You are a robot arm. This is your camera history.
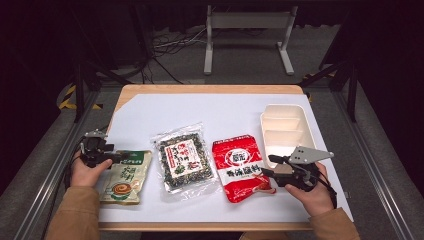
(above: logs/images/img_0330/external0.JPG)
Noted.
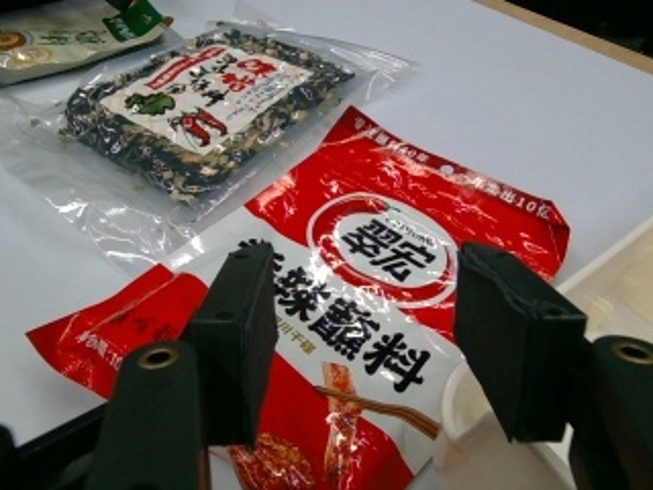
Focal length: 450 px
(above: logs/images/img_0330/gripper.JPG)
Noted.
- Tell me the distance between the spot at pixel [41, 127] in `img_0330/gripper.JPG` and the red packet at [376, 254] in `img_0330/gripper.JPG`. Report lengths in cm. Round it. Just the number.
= 24
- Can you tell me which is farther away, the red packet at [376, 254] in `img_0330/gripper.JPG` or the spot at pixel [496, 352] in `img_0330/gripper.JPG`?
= red packet at [376, 254] in `img_0330/gripper.JPG`
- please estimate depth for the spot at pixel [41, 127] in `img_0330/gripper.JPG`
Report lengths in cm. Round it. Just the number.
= 29
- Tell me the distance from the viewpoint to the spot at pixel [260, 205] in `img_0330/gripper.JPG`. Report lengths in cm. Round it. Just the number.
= 26
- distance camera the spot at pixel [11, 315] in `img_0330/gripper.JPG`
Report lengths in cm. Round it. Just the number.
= 21
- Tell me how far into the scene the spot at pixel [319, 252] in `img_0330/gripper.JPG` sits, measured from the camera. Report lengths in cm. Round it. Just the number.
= 23
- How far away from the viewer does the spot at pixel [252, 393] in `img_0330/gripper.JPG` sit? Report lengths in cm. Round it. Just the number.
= 7
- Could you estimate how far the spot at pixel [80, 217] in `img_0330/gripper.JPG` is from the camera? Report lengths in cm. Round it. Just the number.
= 25
